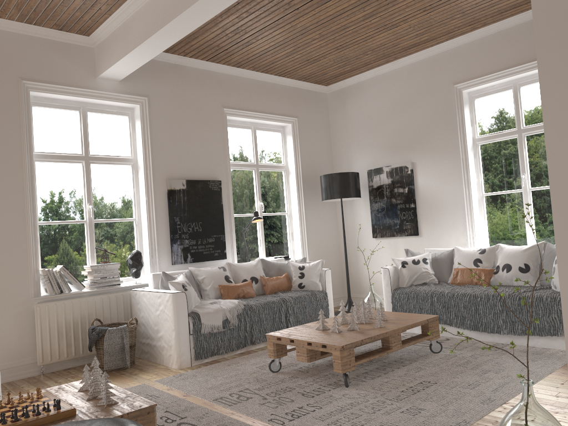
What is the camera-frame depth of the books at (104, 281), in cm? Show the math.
Edges: (83, 281), (120, 280)
Actual size parallel to the image plane ≈ 35.8 cm
Size in the image = √((120 − 83)² + (281 − 280)²) = 37 px
Focal length ≈ 490 px
Distance from the camera = focal length × actual size / size in the image = 490 × 35.8 / 37 = 474.1 cm
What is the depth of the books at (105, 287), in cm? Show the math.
Edges: (85, 288), (120, 286)
Actual size parallel to the image plane ≈ 33.6 cm
Size in the image = √((120 − 85)² + (288 − 286)²) = 35 px
Distance from the camera = focal length × actual size / size in the image = 490 × 33.6 / 35 = 470.4 cm
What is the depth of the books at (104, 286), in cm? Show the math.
Edges: (85, 287), (120, 286)
Actual size parallel to the image plane ≈ 33.7 cm
Size in the image = √((120 − 85)² + (287 − 286)²) = 35 px
Distance from the camera = focal length × actual size / size in the image = 490 × 33.7 / 35 = 471.8 cm
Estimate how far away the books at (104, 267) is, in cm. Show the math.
Edges: (84, 268), (120, 265)
Actual size parallel to the image plane ≈ 35.2 cm
Size in the image = √((120 − 84)² + (268 − 265)²) = 36 px
Distance from the camera = focal length × actual size / size in the image = 490 × 35.2 / 36 = 479.1 cm
